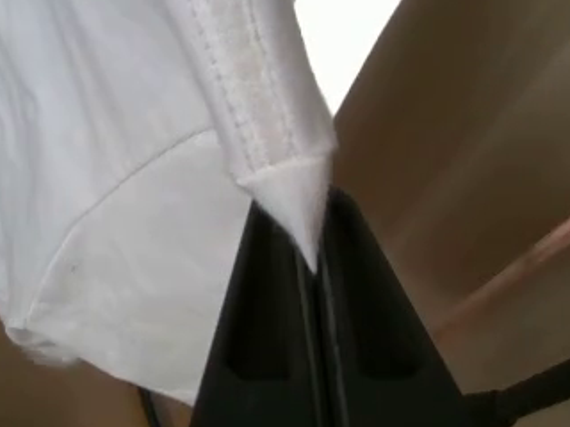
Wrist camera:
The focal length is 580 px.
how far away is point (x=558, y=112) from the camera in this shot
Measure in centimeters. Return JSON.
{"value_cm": 51.9}

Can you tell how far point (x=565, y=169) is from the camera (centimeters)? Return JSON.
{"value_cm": 54.0}

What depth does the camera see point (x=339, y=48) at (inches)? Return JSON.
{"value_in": 49.6}

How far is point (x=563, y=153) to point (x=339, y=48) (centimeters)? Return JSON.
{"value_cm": 79.9}

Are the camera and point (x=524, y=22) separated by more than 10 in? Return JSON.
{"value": true}

